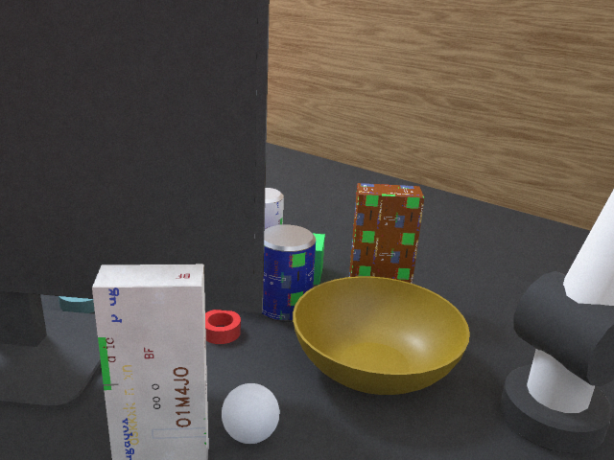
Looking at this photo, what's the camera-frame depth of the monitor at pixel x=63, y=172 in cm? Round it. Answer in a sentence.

The depth is 59 centimeters.

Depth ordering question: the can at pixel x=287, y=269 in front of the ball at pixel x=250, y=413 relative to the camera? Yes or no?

no

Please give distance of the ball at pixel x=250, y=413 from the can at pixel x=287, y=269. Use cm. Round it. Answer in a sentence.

It's about 23 centimeters.

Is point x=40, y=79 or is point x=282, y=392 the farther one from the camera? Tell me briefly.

Looks like point x=282, y=392.

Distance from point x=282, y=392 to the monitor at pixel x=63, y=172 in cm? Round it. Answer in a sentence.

They're about 33 centimeters apart.

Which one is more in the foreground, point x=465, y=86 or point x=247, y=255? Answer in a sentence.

Point x=247, y=255 is nearer.

